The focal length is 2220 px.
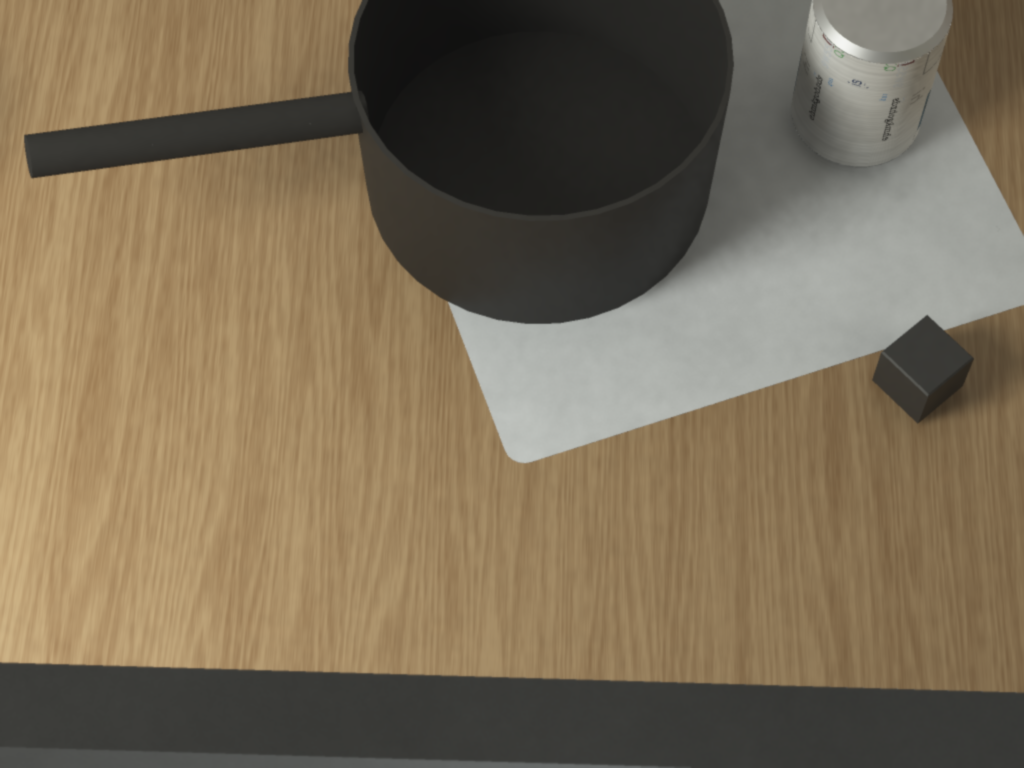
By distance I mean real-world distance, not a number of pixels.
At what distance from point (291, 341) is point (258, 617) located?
0.159 metres

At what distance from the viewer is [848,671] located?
1120 millimetres

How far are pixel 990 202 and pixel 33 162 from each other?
0.526 meters

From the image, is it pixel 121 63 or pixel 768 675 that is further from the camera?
pixel 121 63

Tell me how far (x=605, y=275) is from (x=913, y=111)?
198 millimetres

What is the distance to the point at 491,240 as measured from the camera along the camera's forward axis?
44.45 inches

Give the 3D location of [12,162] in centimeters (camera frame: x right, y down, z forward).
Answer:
(-28.3, -12.5, 125.5)

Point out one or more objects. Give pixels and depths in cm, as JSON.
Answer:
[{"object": "can", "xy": [867, 76], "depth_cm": 117.0}, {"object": "block", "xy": [922, 369], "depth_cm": 115.8}]

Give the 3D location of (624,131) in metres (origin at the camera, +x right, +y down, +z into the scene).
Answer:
(0.064, -0.143, 1.259)

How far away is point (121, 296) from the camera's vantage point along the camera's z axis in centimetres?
121.6

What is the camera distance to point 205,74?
128.2cm

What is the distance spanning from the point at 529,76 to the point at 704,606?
1.098 ft

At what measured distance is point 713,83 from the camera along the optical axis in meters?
1.199

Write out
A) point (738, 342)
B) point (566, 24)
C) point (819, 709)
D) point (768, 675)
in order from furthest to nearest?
point (566, 24)
point (738, 342)
point (768, 675)
point (819, 709)

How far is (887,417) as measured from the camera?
1.184 meters

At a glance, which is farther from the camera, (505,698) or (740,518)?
(740,518)

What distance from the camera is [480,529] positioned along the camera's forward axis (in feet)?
3.788

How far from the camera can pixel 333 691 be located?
1.658ft
